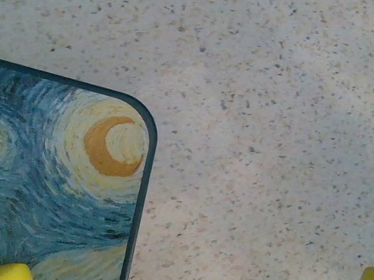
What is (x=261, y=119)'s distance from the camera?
0.21 metres

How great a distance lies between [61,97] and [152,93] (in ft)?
0.30

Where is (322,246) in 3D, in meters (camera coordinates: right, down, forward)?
(0.085, 0.067, 0.201)

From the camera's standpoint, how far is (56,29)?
0.18 m

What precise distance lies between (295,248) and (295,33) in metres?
0.14

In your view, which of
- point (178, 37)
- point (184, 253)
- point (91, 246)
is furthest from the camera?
point (178, 37)

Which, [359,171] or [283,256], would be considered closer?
[283,256]

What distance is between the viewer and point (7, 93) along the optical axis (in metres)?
0.10

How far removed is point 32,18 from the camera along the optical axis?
182mm

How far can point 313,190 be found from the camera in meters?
0.21

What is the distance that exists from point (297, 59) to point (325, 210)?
100 millimetres

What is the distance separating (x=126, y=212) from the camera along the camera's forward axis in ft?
0.34

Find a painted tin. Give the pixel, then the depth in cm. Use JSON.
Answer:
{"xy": [30, 179], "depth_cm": 9.7}

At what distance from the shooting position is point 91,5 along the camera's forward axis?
0.630 ft

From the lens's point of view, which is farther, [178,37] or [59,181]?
[178,37]

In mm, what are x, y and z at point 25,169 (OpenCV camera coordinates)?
(-48, 9, 98)

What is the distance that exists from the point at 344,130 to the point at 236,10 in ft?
0.35

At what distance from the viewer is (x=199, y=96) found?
0.20 meters
